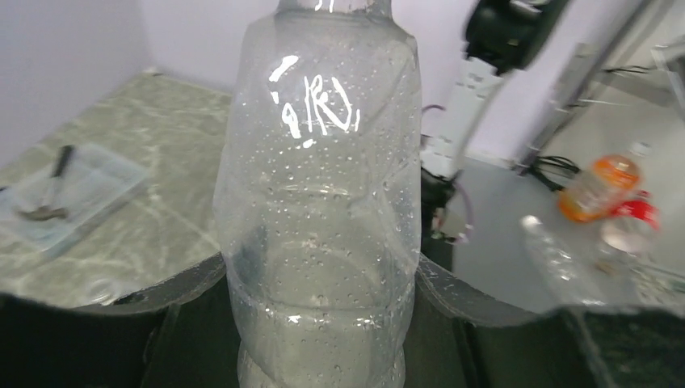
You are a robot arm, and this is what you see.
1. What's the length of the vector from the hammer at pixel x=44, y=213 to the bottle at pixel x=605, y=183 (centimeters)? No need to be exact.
100cm
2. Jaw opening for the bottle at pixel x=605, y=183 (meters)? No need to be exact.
0.09m
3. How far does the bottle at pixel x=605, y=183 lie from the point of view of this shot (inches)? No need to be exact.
28in
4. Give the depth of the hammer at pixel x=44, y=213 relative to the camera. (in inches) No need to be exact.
20in
